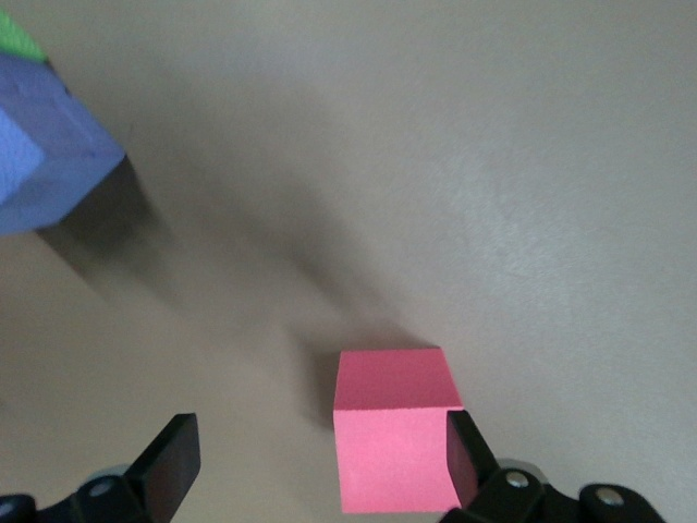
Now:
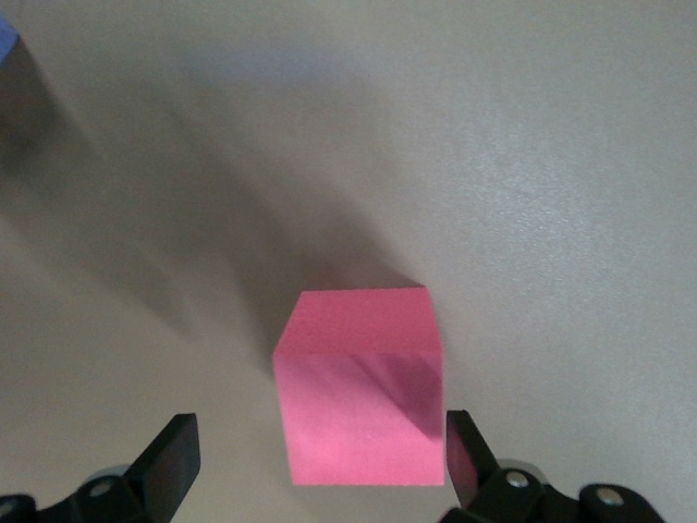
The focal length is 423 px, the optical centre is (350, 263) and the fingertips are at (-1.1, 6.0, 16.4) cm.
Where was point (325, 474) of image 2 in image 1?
[369, 504]
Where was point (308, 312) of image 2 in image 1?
[351, 371]
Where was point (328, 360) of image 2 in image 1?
[375, 414]
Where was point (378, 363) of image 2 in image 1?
[411, 415]
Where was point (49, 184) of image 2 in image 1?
[140, 262]
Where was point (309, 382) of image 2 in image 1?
[359, 432]
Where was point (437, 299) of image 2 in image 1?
[449, 357]
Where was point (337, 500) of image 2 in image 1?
out of view
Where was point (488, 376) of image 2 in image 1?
[490, 418]
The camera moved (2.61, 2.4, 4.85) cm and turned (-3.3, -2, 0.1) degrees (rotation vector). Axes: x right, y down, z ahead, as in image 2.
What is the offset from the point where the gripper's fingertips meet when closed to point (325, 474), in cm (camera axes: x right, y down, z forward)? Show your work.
In image 1: (369, 504)
Lens distortion: small
Corrected for the turn = (369, 504) rotated by (3.3, 2, -0.1) degrees = (383, 473)
Parallax in x = 383 - 325 = 58 px
Pixels from centre = 383 - 350 = 33 px
Depth = (focal length * move right - pixels from centre * move ahead) / parallax = (423 * 2.61 - 33 * 4.85) / 58 = (1104.03 - 160.05) / 58 = 943.98 / 58 = 16.3 cm
Right of the camera = (x - centre x) * depth / focal length = (325 - 350) * 16.3 / 423 = -1.0 cm
Down from the camera = (y - centre y) * depth / focal length = (474 - 263) * 16.3 / 423 = 8.1 cm
Offset = (right, down, depth) - fingertips = (-1.0, 8.1, 16.3) - (-1.1, 6.0, 16.4) = (0.1, 2.1, -0.1) cm
Between the fingers? no
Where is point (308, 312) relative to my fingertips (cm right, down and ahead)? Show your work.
In image 1: (351, 371)
Lens distortion: small
Corrected for the turn = (351, 371) rotated by (3.3, 2, -0.1) degrees = (366, 345)
Parallax in x = 366 - 308 = 58 px
Pixels from centre = 366 - 350 = 16 px
Depth = (focal length * move right - pixels from centre * move ahead) / parallax = (423 * 2.61 - 16 * 4.85) / 58 = (1104.03 - 77.6) / 58 = 1026.43 / 58 = 17.7 cm
Right of the camera = (x - centre x) * depth / focal length = (308 - 350) * 17.7 / 423 = -1.8 cm
Down from the camera = (y - centre y) * depth / focal length = (312 - 263) * 17.7 / 423 = 2.1 cm
Offset = (right, down, depth) - fingertips = (-1.8, 2.1, 17.7) - (-1.1, 6.0, 16.4) = (-0.7, -3.9, 1.3) cm
Between the fingers? no
